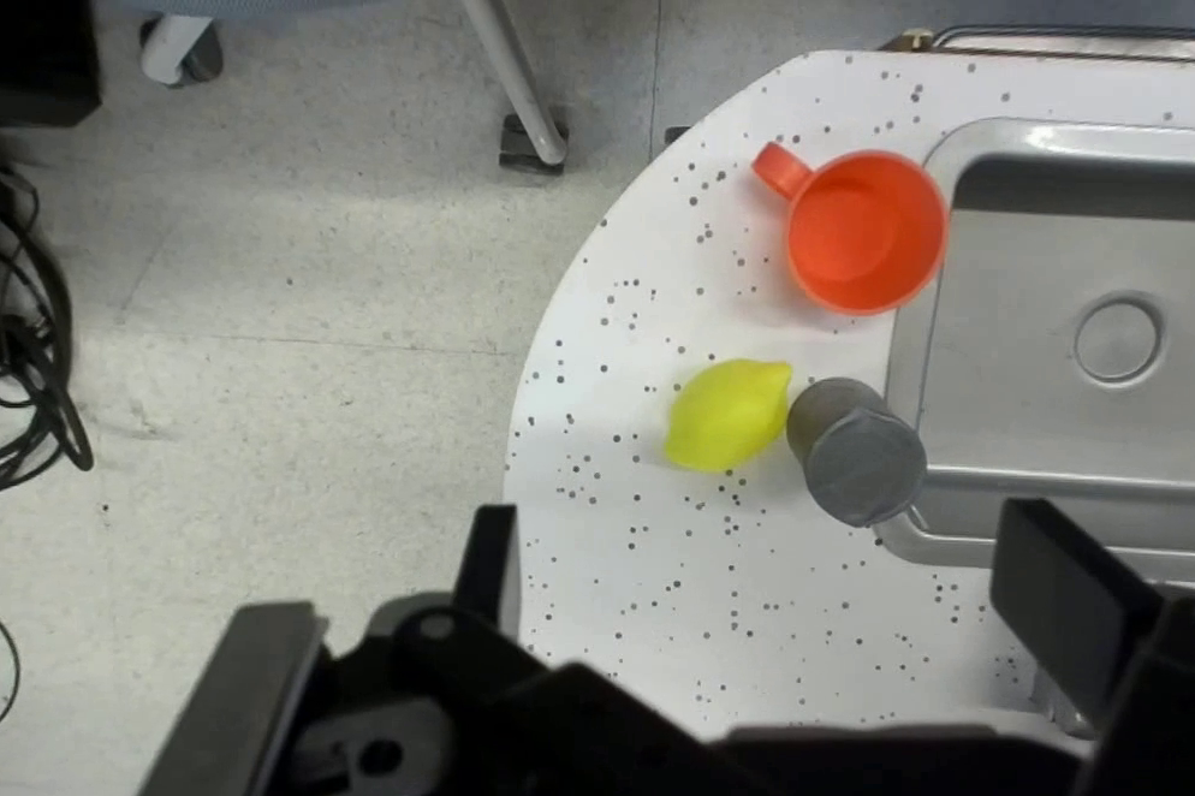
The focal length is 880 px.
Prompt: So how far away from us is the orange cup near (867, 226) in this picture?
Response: ~13.6 inches

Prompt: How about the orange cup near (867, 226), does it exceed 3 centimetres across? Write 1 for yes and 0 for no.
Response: 1

